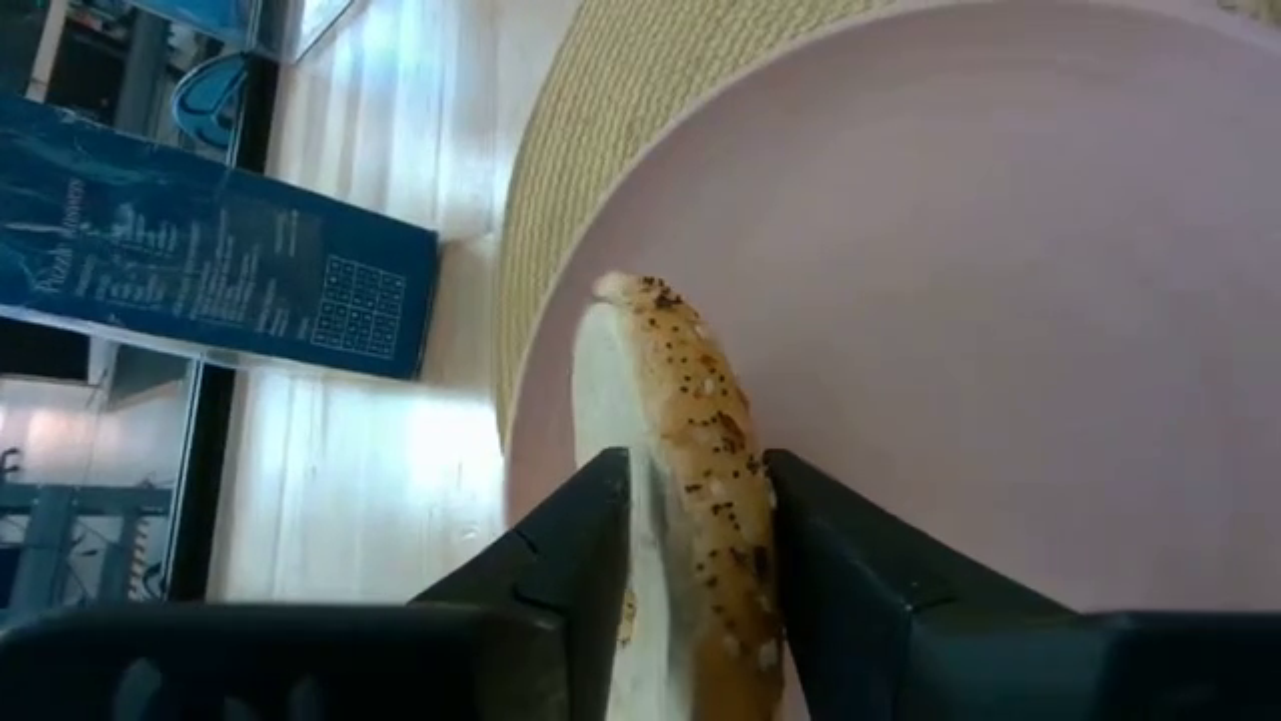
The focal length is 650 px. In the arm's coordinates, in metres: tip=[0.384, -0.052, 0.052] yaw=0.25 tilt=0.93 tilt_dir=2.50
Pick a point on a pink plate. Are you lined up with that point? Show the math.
Pink plate: at (1001, 301)
Going straight down, the gripper lands at: (705, 478)
Error right in the picture ≈ 0.041 m
Error up in the picture ≈ 0.038 m
Picture right, in the arm's axes = (cos(yaw), sin(yaw)) = (cos(0.25), sin(0.25)) = (0.969, 0.247)
Picture up, in the arm's axes = (-sin(yaw), cos(yaw)) = (-0.247, 0.969)
Move = error right × picture right + error up × picture up = 0.041 × (0.969, 0.247) + 0.038 × (-0.247, 0.969) = (0.030, 0.047) m
Target = tip + move = (0.384, -0.052) + (0.030, 0.047) = (0.414, -0.005) m
Distance to move = √(0.030² + 0.047²) = 0.056 m
Lined up (within 0.02 m)? 0.056 ≥ 0.02, so no
